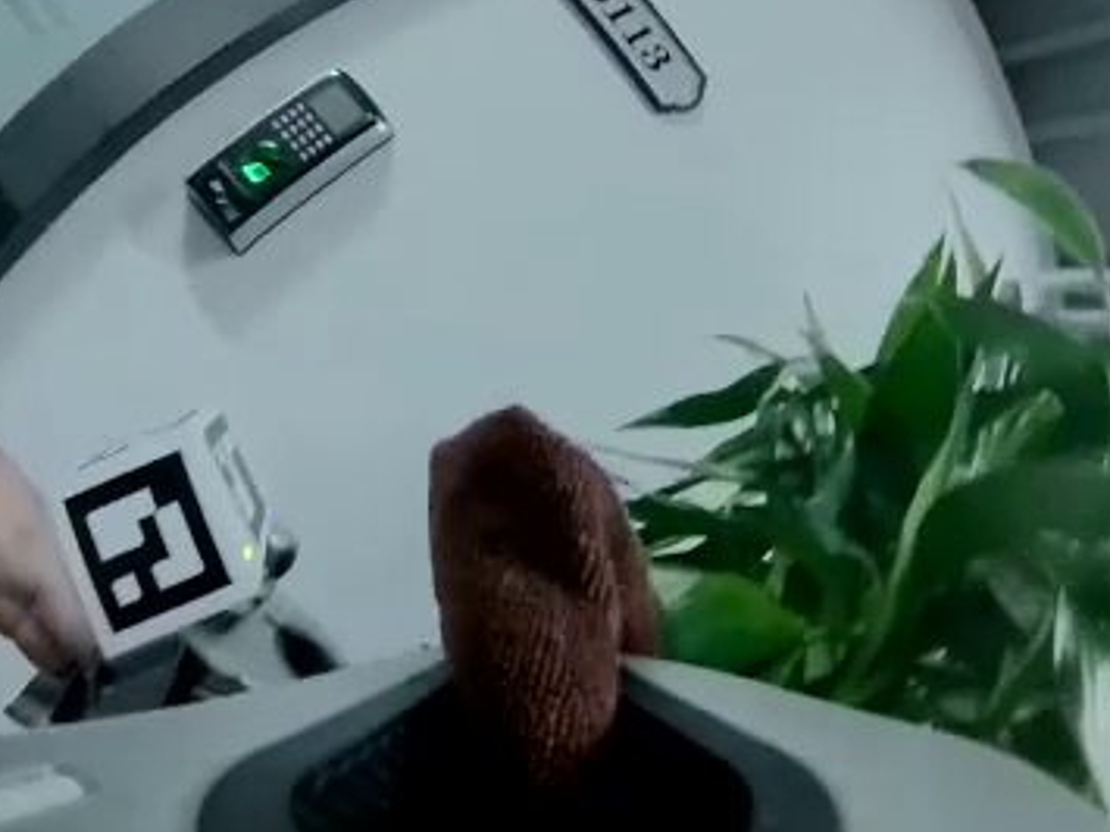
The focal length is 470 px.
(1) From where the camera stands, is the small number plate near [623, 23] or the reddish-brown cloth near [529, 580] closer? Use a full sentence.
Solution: For the small number plate near [623, 23] versus the reddish-brown cloth near [529, 580], closer to the camera is the reddish-brown cloth.
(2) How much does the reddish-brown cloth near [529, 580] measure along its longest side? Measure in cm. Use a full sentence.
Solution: The longest side of the reddish-brown cloth near [529, 580] is approximately 7.0 cm.
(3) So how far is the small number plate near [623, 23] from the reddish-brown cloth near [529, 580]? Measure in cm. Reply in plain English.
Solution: Straight-line distance, the small number plate near [623, 23] to the reddish-brown cloth near [529, 580]: 66.6 cm.
